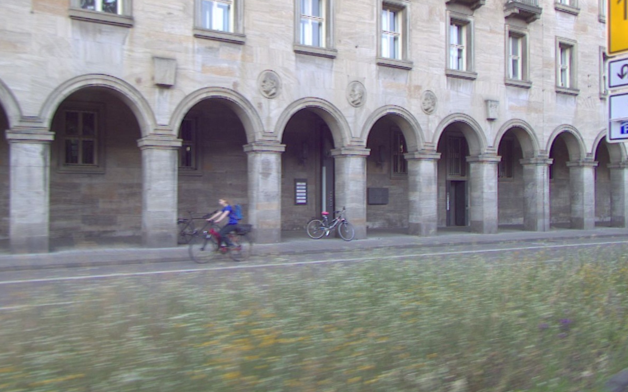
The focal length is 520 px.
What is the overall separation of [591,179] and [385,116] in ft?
55.6

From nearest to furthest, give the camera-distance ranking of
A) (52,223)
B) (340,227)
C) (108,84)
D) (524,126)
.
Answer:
(108,84) < (52,223) < (340,227) < (524,126)

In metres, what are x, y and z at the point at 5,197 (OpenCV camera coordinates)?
(-9.91, 0.05, 15.81)

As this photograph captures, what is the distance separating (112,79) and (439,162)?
17.3m

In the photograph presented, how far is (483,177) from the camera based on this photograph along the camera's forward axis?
23178 millimetres

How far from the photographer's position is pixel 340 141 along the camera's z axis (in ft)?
62.8

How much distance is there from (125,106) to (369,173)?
11325 mm

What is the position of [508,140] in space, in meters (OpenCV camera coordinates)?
(10.63, -2.94, 29.52)

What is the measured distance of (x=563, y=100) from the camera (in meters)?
26.3

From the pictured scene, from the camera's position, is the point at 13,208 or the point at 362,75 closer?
the point at 13,208

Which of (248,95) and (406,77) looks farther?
(406,77)

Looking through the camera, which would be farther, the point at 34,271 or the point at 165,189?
the point at 165,189

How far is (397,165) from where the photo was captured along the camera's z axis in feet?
90.7

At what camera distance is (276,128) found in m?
17.3

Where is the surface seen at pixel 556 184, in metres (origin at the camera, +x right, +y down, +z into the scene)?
(14.18, -0.66, 31.99)

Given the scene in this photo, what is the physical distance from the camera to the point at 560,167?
106 feet

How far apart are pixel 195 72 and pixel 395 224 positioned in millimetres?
12173

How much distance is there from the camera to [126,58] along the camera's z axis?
14567 mm

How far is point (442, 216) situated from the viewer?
87.5 feet

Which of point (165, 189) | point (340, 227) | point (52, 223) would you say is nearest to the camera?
point (165, 189)

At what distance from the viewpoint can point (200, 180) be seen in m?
19.5

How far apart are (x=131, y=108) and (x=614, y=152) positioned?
25242mm

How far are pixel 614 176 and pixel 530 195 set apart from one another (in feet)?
23.8
